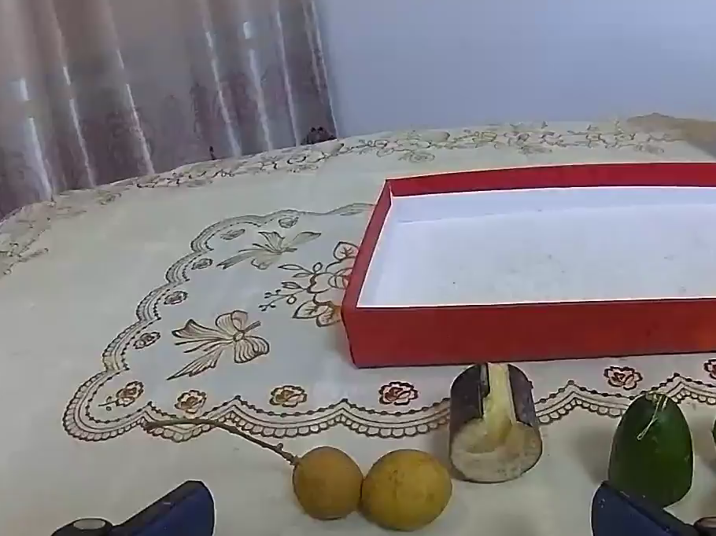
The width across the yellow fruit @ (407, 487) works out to 3 cm.
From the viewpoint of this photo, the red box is 40 cm away.
